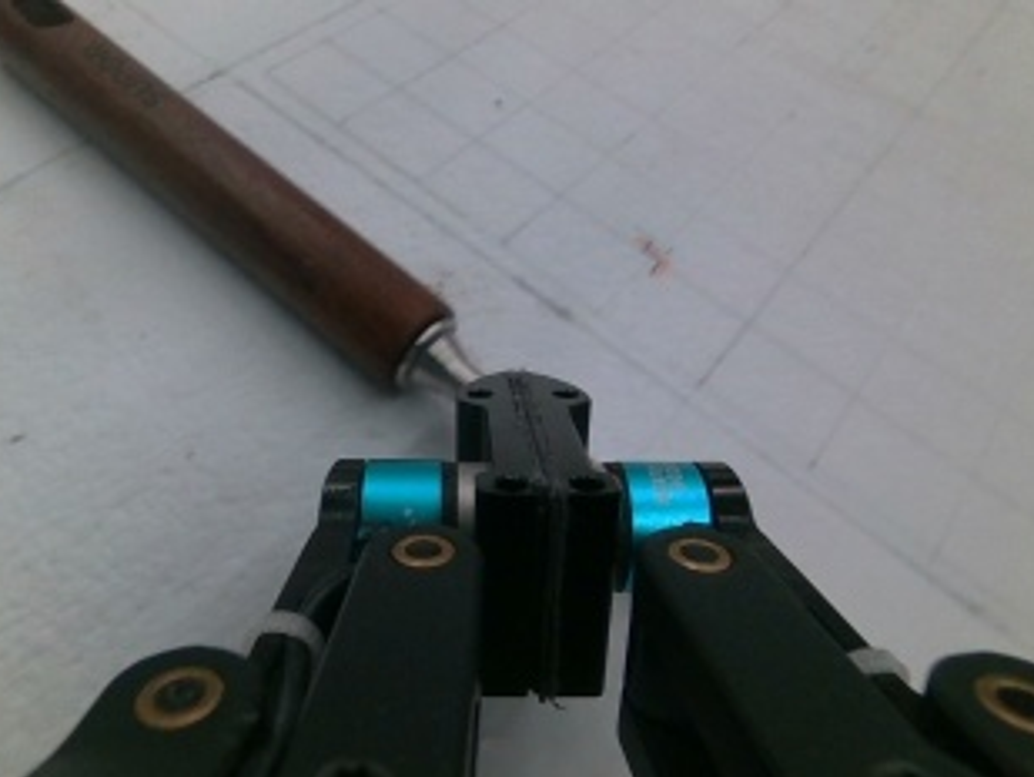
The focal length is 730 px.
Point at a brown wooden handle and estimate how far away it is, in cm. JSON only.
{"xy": [222, 185], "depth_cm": 12.9}
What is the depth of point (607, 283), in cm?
14.5
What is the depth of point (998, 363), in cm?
14.7
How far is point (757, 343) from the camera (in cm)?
14.2
